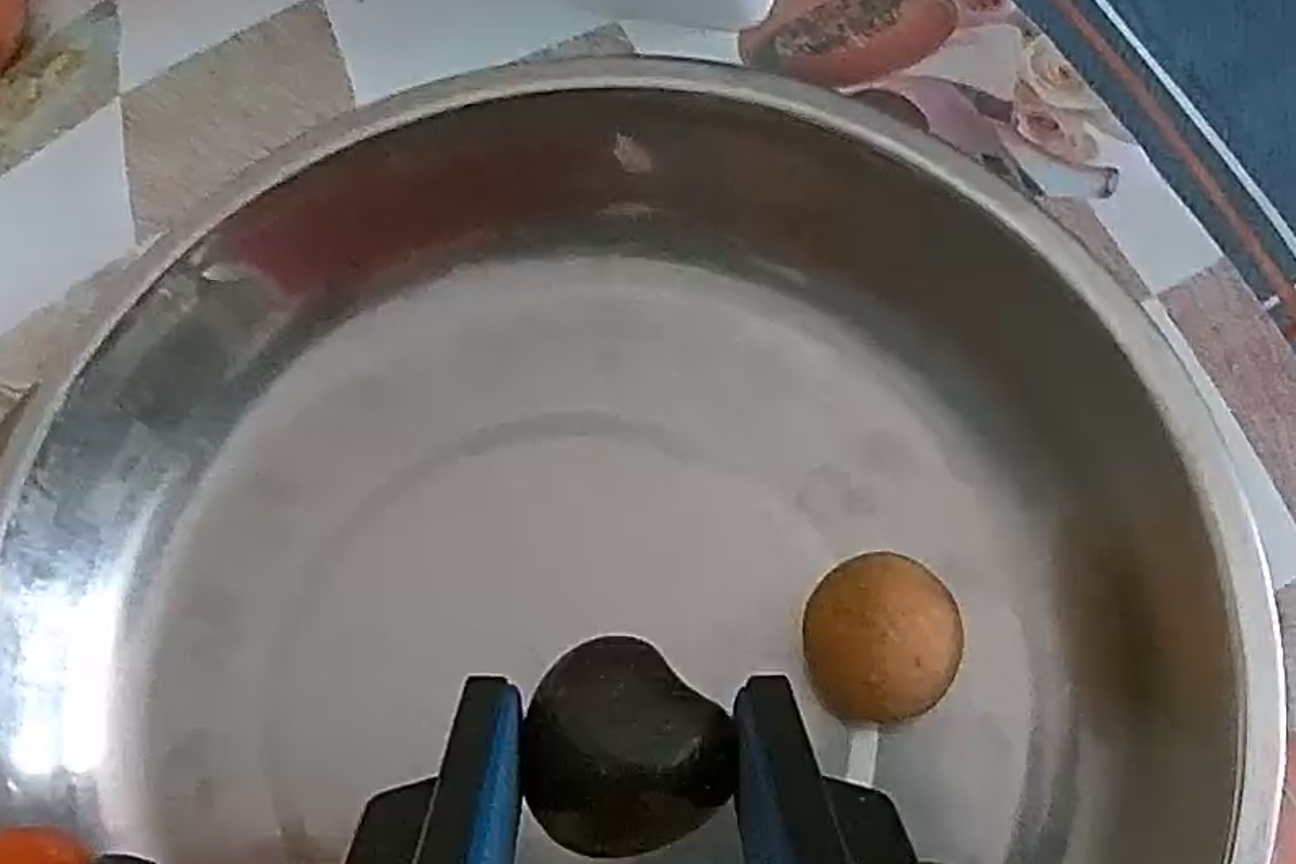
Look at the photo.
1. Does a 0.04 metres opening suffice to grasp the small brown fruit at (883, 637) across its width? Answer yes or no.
Yes.
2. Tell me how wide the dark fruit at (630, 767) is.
About 0.026 metres.
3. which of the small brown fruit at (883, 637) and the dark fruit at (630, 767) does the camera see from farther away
The small brown fruit, by depth.
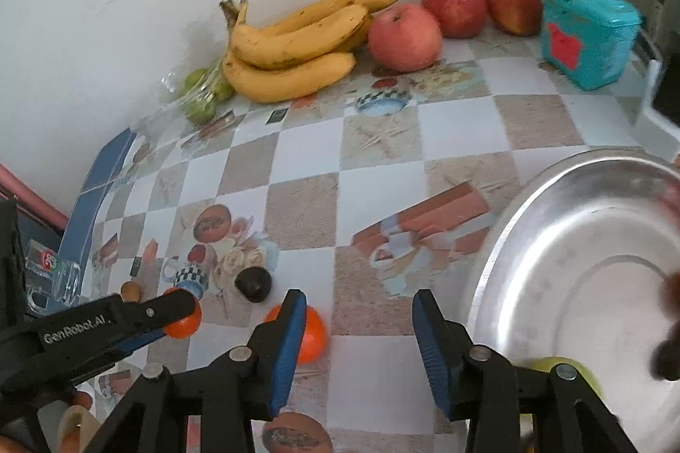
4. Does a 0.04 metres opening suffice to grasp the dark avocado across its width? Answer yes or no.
Yes.
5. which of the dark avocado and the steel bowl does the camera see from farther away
The dark avocado, by depth.
